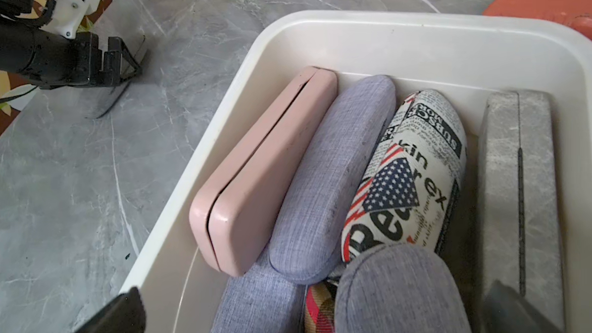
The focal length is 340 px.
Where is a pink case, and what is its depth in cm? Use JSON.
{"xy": [237, 201], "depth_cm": 19.4}
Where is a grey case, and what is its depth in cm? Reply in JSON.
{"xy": [516, 151], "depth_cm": 19.8}
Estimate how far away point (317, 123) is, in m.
0.266
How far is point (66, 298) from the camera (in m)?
0.393
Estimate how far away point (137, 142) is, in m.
0.497
